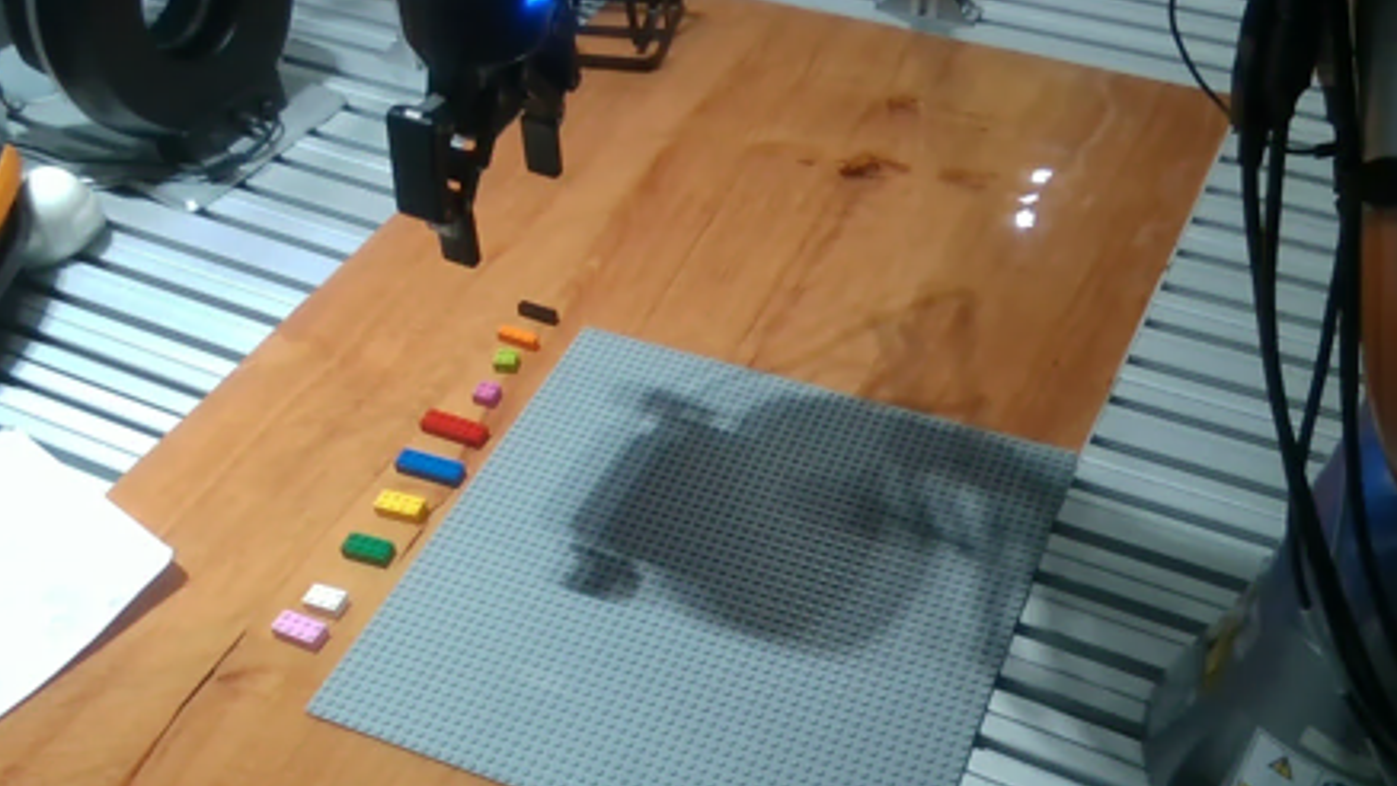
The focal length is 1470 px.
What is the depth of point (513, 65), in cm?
76.7
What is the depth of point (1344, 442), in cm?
56.6
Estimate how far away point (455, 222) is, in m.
0.774
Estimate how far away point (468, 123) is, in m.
0.750
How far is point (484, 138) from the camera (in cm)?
75.6
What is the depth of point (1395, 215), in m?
0.501
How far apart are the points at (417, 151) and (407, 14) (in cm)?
6.5
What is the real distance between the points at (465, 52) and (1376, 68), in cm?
41.7
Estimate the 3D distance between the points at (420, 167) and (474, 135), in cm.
4.4
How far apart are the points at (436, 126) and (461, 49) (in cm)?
3.9
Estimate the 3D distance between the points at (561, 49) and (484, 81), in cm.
8.0
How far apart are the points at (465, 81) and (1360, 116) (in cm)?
42.0
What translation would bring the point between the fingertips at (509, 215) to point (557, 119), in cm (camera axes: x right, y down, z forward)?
2.7, -5.4, -0.1
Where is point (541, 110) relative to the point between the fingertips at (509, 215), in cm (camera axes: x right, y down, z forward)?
1.9, -5.9, -0.5
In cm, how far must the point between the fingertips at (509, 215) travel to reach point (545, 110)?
6.2
